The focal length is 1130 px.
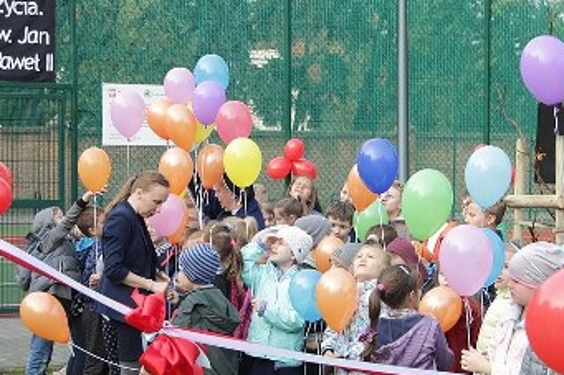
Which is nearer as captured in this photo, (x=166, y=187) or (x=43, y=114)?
(x=166, y=187)

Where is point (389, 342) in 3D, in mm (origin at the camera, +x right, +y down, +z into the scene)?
(521, 753, 5417)

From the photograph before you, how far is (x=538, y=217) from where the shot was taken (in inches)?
568

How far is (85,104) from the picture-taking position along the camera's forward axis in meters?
12.4

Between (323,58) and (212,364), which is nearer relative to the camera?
(212,364)

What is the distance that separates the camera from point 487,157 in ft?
20.6

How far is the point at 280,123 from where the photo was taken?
13201 millimetres

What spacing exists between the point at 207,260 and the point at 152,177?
738 mm

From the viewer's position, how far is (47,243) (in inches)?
316

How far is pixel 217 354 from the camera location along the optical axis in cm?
629

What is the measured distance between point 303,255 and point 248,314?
57cm

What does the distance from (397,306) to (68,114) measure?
7.74 metres

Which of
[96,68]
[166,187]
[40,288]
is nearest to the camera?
[166,187]

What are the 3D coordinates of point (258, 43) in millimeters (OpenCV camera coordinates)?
(-269, -1670, 13206)

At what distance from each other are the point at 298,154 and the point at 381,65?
379 centimetres

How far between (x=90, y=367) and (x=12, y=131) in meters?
4.93

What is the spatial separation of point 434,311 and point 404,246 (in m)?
1.13

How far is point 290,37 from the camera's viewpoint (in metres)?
13.2

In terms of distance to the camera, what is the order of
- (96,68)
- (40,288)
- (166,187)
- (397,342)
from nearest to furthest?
(397,342)
(166,187)
(40,288)
(96,68)

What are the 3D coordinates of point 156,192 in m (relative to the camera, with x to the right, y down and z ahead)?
(-0.73, 0.03, 6.58)

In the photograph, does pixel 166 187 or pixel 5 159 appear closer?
pixel 166 187

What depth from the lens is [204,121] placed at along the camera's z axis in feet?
28.7

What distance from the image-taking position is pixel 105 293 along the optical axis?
673 cm
